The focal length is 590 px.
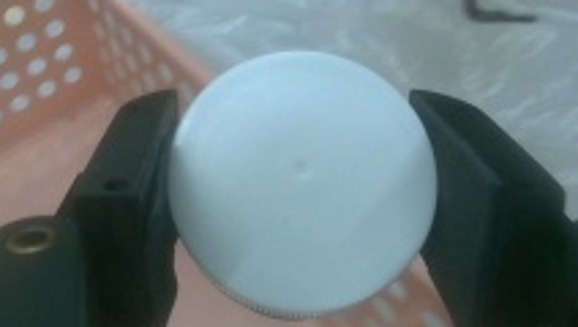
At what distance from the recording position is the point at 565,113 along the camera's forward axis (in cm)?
30.8

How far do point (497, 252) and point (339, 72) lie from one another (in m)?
0.031

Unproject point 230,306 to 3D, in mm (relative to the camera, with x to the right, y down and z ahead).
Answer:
(-25, 58, 250)

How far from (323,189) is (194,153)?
0.69 inches

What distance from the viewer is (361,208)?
7.8 centimetres

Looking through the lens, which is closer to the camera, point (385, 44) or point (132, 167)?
point (132, 167)

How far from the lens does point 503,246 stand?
0.069 meters

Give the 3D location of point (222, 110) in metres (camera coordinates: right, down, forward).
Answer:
(-0.009, -0.007, 0.081)

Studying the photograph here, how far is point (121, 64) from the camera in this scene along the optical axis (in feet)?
0.901

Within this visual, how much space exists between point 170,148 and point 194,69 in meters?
0.138

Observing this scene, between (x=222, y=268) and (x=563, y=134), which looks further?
(x=563, y=134)

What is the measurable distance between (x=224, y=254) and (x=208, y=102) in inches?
0.82

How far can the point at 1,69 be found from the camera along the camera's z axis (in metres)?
0.267

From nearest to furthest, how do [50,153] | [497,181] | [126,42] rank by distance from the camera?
[497,181] → [126,42] → [50,153]

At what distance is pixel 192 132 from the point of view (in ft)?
0.263

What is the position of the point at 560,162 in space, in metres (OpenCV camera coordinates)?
(0.128, -0.002, 0.293)

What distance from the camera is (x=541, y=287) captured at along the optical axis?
0.228 ft

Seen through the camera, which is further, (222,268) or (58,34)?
(58,34)

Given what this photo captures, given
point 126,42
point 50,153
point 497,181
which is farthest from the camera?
point 50,153

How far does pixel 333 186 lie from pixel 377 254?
1.0cm

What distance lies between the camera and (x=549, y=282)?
0.069m

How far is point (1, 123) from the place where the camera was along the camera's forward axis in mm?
283
